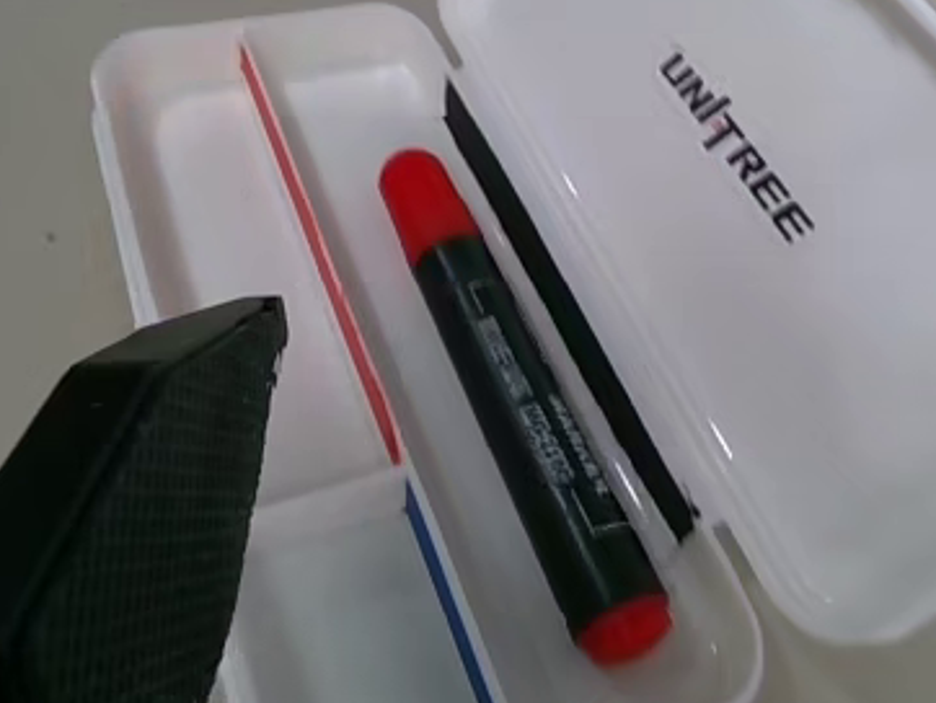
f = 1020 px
the red marker located at (521, 399) depth from viewpoint (metres) ... 0.199
true width of the red marker located at (521, 399) (metres) ... 0.017
